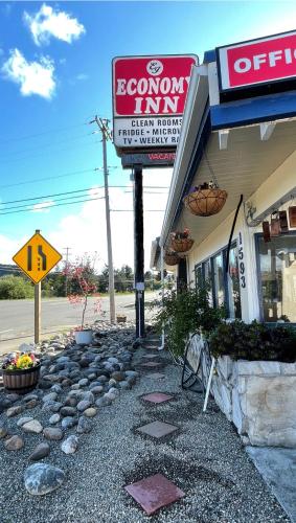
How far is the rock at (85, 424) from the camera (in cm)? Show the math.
Edges: (83, 415), (83, 433)
Physical span ≈ 17.7 cm
Span in the image = 433 − 415 = 18 px
Focal length ≈ 340 px
Depth = focal length × physical span ÷ span in the image = 340 × 17.7 ÷ 18 = 334.3 cm
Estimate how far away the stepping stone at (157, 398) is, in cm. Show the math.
Edges: (144, 400), (172, 396)
Physical span ≈ 35.3 cm
Span in the image = √((172 − 144)² + (400 − 396)²) = 28 px
Depth = focal length × physical span ÷ span in the image = 340 × 35.3 ÷ 28 = 428.6 cm
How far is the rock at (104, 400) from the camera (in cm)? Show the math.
Edges: (97, 406), (110, 397)
Physical span ≈ 18.8 cm
Span in the image = √((110 − 97)² + (406 − 397)²) = 16 px
Depth = focal length × physical span ÷ span in the image = 340 × 18.8 ÷ 16 = 399.5 cm
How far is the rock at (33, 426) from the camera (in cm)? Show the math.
Edges: (22, 428), (42, 428)
Physical span ≈ 20.9 cm
Span in the image = 42 − 22 = 20 px
Depth = focal length × physical span ÷ span in the image = 340 × 20.9 ÷ 20 = 355.3 cm
